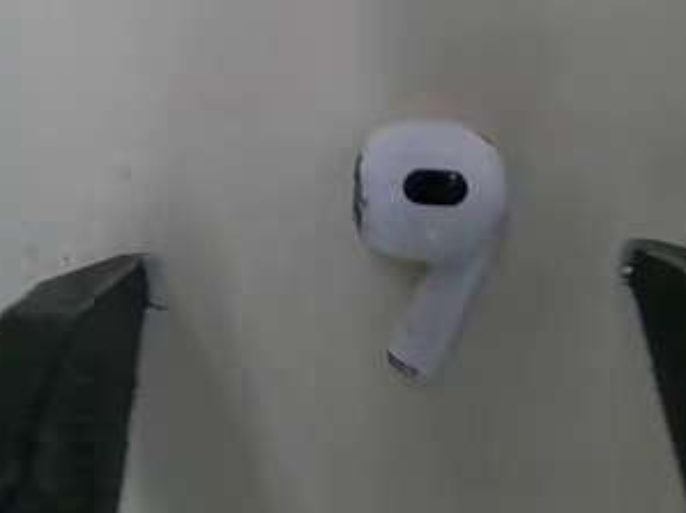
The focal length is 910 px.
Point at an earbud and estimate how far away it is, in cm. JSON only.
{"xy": [431, 210], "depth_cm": 9.6}
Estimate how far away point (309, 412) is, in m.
0.107
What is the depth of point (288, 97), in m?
0.098
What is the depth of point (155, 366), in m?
0.106
